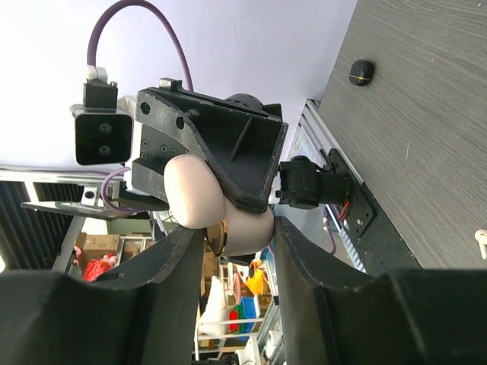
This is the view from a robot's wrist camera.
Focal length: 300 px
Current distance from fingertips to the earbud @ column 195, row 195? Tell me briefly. Looks like 3.7 cm.
